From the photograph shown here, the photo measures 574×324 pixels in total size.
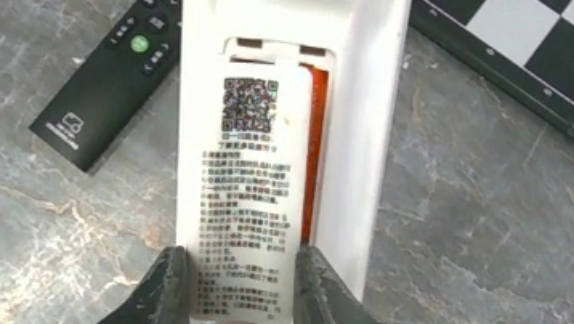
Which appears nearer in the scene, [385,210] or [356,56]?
[356,56]

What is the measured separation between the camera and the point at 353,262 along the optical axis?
0.164 metres

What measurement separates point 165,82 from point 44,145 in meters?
0.074

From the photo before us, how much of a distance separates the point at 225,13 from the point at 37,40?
26.9 centimetres

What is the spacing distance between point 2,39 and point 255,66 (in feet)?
0.963

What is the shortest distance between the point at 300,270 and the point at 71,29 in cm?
29.8

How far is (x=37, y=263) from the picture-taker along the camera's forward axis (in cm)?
35.3

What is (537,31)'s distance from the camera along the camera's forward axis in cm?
36.5

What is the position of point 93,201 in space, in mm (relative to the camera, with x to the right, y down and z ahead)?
(-102, 21, 361)

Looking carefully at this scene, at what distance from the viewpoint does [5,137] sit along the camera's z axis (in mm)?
367

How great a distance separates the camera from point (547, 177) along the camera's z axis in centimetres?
37.0

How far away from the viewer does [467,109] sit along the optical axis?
377 mm

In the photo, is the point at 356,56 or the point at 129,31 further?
the point at 129,31

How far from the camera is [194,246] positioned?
14.7 cm

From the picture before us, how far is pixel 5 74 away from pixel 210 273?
27.5cm

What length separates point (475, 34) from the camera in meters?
0.364

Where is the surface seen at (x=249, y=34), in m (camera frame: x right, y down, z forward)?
(-0.008, -0.027, 0.146)

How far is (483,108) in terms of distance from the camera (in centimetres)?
37.8

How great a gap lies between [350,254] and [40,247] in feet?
0.789

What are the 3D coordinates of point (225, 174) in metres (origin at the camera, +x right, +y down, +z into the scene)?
(-0.013, 0.003, 0.142)
